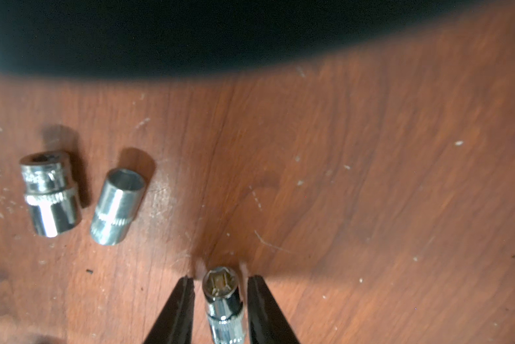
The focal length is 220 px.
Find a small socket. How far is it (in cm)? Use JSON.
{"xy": [220, 283], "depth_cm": 9.2}
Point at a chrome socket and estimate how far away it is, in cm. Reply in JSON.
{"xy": [52, 199], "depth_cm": 7.6}
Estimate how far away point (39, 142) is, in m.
0.08
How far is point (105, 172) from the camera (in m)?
0.09
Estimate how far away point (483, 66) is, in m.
0.07
